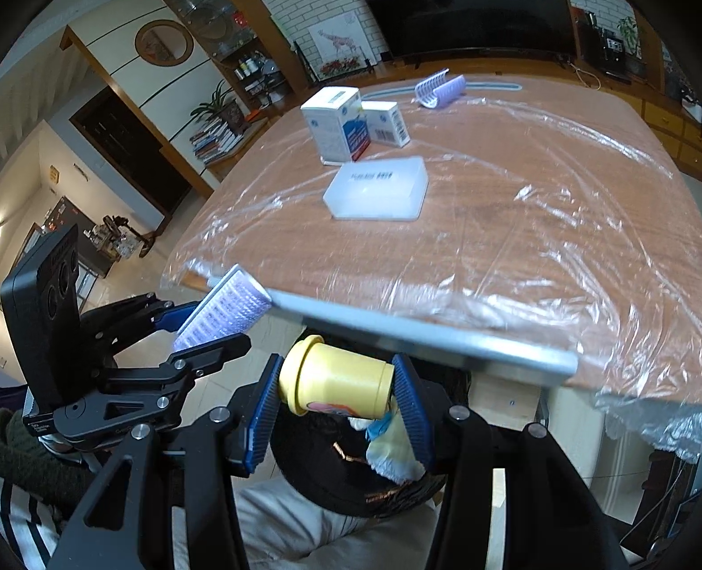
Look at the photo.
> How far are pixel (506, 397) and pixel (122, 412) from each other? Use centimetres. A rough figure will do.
50 centimetres
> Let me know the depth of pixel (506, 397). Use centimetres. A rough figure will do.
39 centimetres
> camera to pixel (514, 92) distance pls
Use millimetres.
257 millimetres
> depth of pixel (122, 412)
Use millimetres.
95 millimetres
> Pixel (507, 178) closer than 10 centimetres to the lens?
no
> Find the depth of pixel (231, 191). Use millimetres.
375 millimetres
